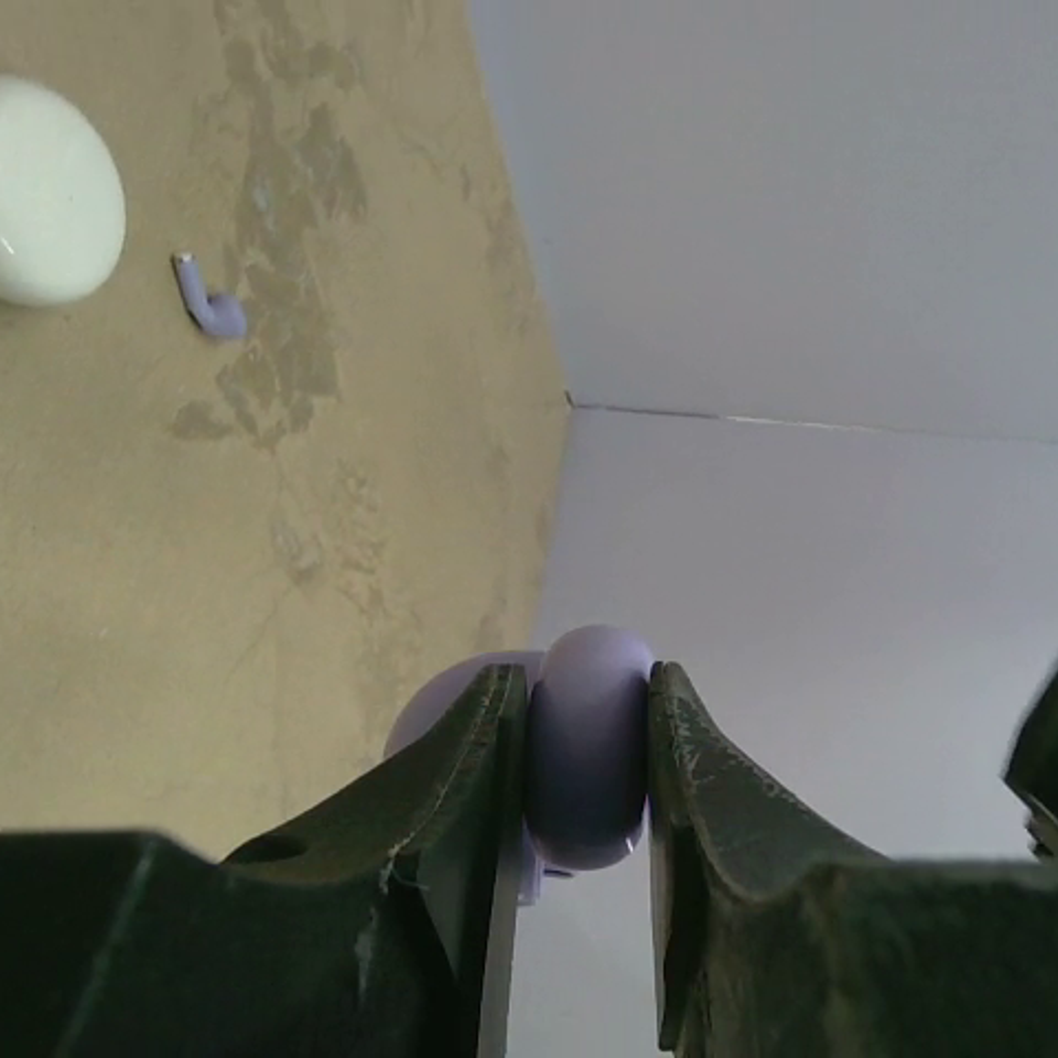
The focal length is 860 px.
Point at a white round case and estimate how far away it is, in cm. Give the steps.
Position in the image: (18, 155)
Endpoints: (22, 78), (22, 305)
Size in pixels = 305 - 78 = 227 px
Real size: about 4.9 cm
Depth = focal length * real size / size in pixels = 860 * 4.9 / 227 = 18.6 cm
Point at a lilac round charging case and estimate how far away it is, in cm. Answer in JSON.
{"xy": [589, 739], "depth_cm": 13.3}
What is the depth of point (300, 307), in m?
0.35
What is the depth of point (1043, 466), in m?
0.92
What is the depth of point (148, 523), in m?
0.27
